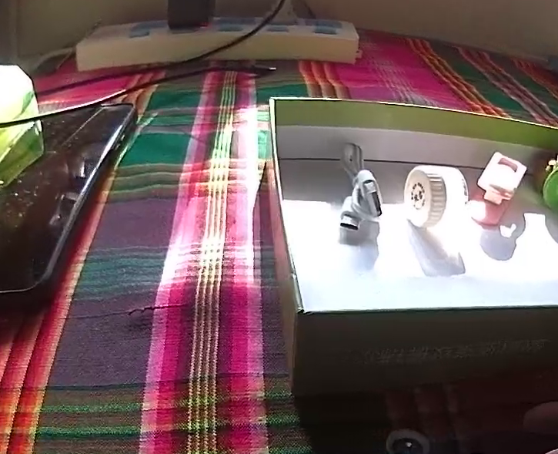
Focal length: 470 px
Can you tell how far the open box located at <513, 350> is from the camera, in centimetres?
~13.1cm

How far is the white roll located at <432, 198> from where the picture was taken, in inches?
~7.5in

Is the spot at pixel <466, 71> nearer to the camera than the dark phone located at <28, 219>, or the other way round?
the dark phone located at <28, 219>

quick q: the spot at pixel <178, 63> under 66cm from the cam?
yes

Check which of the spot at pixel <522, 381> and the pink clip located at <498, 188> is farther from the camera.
the pink clip located at <498, 188>

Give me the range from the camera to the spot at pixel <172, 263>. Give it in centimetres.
~18.8cm

